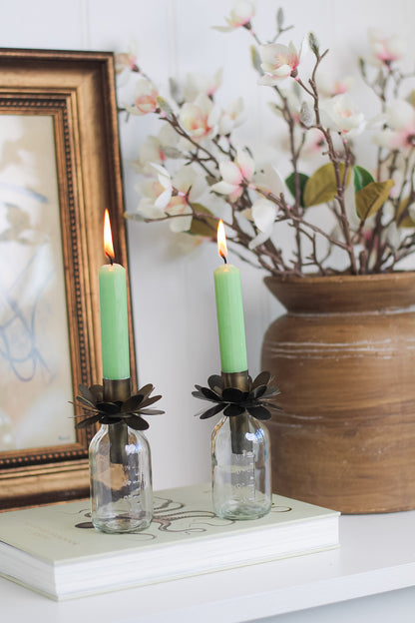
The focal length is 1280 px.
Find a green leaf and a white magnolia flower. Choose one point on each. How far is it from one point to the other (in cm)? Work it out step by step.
Green leaf: pixel (323, 185), depth ~ 129.5 cm
White magnolia flower: pixel (170, 196), depth ~ 120.3 cm
Difference across the image ~ 15.4 cm
Depth difference = 129.5 - 120.3 = 9.2 cm
Total distance = sqrt(difference across the image**2 + depth difference**2) = sqrt(15.4**2 + 9.2**2) = 17.9 cm
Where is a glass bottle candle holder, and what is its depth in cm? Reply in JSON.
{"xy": [121, 473], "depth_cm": 104.5}
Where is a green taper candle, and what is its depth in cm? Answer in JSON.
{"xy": [114, 313], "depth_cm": 104.0}
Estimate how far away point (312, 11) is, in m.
1.44
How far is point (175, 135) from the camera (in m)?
1.30
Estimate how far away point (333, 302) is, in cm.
122.8
